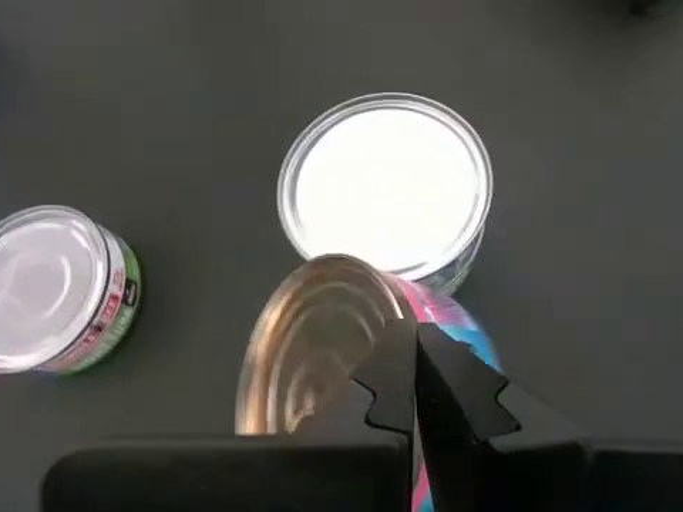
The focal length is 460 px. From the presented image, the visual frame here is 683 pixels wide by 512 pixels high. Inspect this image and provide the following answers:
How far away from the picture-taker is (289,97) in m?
0.29

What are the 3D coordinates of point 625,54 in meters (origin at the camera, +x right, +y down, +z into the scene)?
(0.165, -0.117, 0.257)

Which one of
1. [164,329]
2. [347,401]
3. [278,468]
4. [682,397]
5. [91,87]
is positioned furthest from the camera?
[91,87]

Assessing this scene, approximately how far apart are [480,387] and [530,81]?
0.803 feet

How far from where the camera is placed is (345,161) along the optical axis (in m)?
0.19

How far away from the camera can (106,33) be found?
0.34 meters

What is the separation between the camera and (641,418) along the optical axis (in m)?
0.20

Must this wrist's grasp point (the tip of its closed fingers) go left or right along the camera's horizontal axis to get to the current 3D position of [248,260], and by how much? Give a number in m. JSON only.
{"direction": "left", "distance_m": 0.068}

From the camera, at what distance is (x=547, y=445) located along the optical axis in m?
0.05

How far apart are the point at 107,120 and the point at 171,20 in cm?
8.7

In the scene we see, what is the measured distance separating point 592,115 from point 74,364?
11.96 inches

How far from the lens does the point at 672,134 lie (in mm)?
235

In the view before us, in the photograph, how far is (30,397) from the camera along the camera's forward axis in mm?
254

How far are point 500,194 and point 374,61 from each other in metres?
0.12

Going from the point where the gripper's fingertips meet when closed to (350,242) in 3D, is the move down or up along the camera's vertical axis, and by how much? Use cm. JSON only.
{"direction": "up", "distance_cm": 2.5}

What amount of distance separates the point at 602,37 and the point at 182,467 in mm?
319

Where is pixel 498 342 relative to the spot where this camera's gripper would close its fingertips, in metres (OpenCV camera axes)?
(0.058, 0.022, 0.109)

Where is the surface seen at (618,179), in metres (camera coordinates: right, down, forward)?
(0.146, -0.040, 0.233)

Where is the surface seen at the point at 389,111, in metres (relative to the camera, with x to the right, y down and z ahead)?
(0.021, -0.062, 0.197)

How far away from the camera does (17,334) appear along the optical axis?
9.01 inches

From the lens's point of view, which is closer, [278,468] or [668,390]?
[278,468]

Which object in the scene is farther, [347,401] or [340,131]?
[340,131]

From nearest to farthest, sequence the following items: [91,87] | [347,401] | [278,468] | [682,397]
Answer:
[278,468]
[347,401]
[682,397]
[91,87]

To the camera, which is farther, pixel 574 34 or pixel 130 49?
pixel 130 49

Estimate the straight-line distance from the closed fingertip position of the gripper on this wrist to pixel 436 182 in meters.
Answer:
0.09

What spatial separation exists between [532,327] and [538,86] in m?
0.14

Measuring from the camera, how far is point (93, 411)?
9.63 inches
